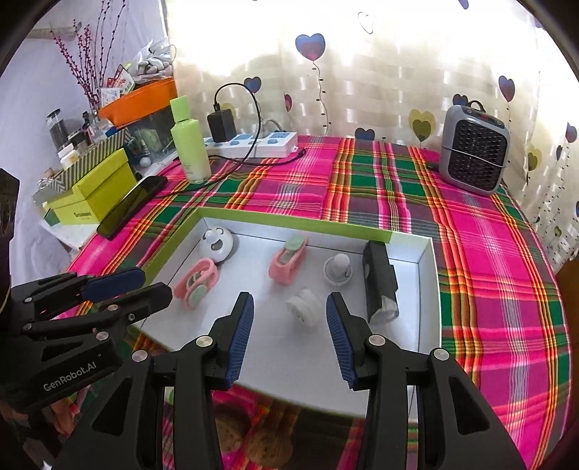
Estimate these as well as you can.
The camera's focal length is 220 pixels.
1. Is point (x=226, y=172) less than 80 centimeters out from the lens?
yes
